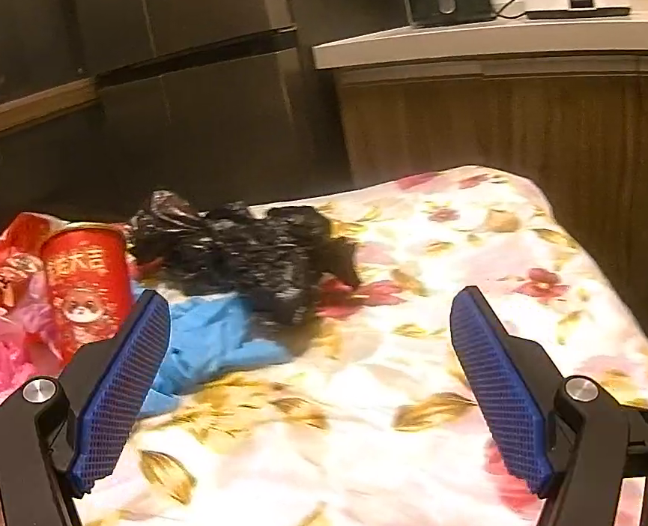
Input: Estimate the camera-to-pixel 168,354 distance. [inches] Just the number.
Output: 10.2
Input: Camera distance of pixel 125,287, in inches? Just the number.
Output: 10.0
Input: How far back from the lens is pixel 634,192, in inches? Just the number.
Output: 27.8
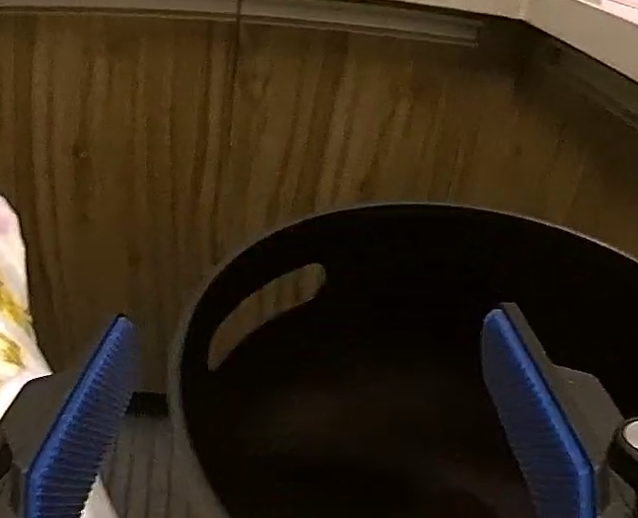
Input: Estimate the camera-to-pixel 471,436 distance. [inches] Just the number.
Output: 13.4
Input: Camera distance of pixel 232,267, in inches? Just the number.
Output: 8.8
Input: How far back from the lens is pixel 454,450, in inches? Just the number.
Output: 13.7
